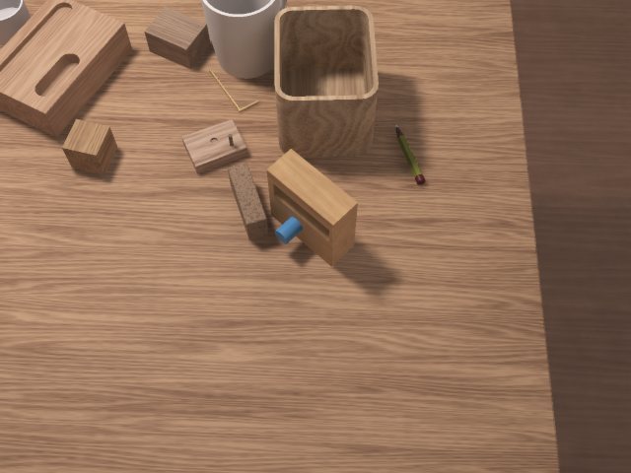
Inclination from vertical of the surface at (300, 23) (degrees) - 0°
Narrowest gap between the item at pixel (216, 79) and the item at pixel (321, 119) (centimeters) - 2.4 cm
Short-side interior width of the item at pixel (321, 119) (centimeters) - 10.0 cm
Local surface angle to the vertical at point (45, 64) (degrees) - 89°
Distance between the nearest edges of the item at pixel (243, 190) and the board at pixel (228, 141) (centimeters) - 3.0 cm
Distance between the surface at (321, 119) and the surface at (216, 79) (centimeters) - 18.6 cm
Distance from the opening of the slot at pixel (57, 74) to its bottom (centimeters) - 1.7 cm
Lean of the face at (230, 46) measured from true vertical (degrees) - 4°
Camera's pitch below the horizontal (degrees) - 62°
